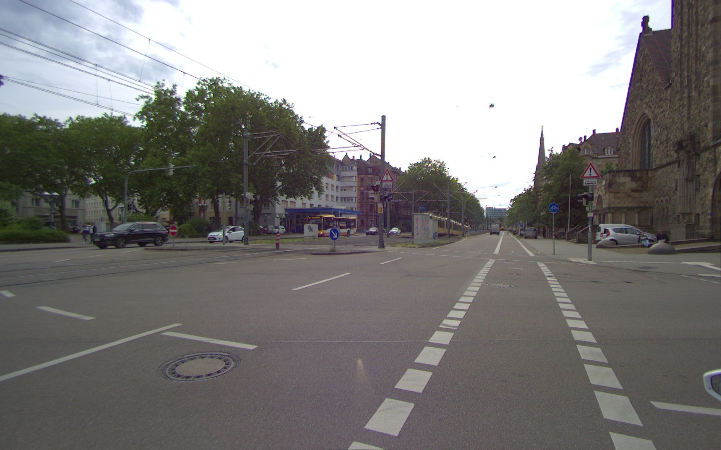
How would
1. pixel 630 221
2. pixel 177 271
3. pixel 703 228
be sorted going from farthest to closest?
1. pixel 630 221
2. pixel 703 228
3. pixel 177 271

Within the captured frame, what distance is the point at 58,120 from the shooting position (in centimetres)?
5394

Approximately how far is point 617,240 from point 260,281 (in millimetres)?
30234

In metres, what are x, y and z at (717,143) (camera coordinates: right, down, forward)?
(22.92, -5.25, 23.96)

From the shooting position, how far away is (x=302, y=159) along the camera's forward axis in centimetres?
5042

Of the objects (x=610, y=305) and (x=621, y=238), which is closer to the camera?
(x=610, y=305)

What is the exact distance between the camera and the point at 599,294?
8.02m

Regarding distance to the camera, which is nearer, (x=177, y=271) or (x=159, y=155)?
(x=177, y=271)

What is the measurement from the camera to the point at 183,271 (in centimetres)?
1039

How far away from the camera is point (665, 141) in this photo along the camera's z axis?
1240 inches

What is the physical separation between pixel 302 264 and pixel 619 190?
3575cm

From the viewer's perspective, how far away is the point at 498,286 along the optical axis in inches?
346

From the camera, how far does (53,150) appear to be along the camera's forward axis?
169 ft

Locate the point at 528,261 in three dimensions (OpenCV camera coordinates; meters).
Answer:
(6.81, 1.36, 15.22)

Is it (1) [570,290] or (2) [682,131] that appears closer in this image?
(1) [570,290]

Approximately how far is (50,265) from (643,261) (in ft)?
73.9

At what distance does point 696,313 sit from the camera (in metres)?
6.33

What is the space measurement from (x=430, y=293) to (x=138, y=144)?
6391cm

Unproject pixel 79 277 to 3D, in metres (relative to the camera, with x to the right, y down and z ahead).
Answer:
(-6.99, 1.17, 9.10)

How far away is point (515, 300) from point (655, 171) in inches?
1425

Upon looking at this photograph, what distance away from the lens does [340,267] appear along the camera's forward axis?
1175 cm

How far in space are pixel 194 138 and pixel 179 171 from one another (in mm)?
11655

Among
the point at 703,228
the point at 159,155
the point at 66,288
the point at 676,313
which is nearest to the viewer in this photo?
the point at 676,313
